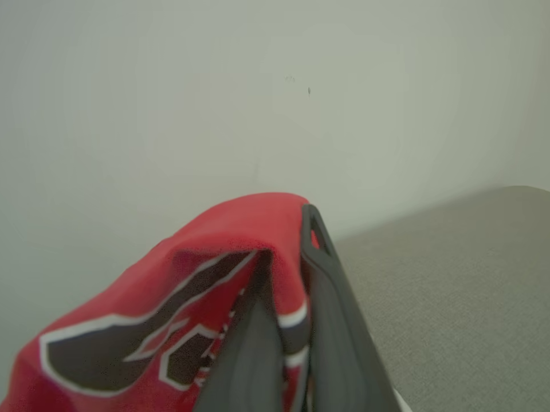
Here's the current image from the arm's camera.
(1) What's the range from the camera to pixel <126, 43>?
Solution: Its depth is about 27.2 centimeters.
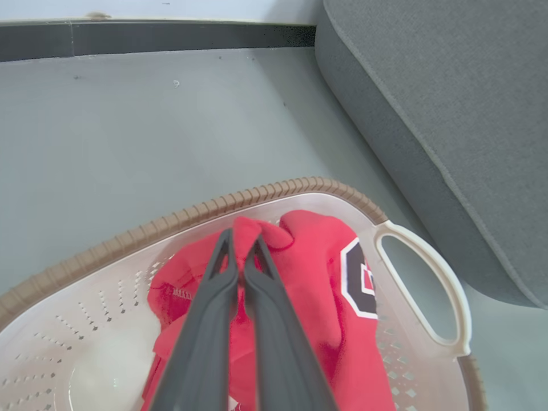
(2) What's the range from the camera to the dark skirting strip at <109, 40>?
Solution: Its depth is about 33.8 centimeters.
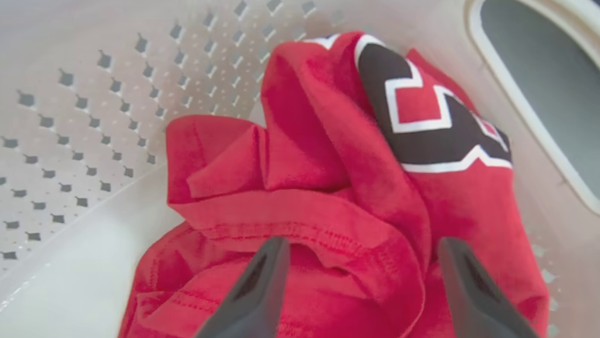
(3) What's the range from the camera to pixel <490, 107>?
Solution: Its depth is about 13.3 centimeters.
